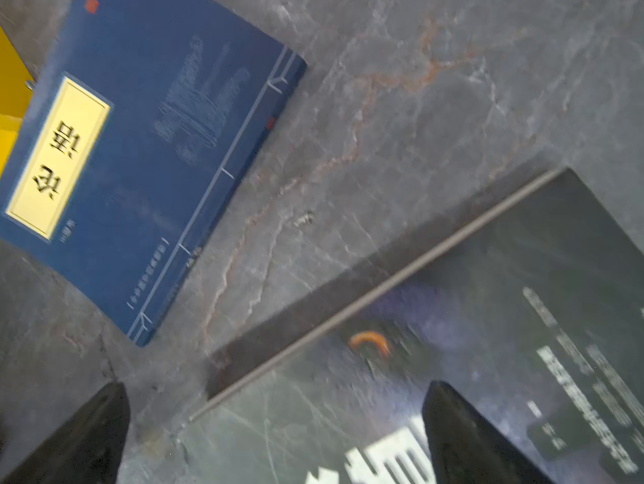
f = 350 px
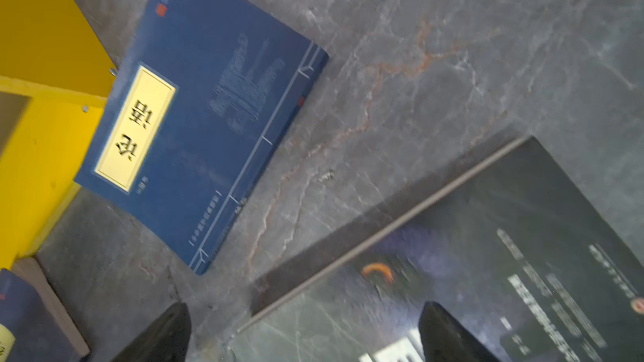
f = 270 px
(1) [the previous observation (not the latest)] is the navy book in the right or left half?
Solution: left
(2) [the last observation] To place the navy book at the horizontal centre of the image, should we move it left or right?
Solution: right
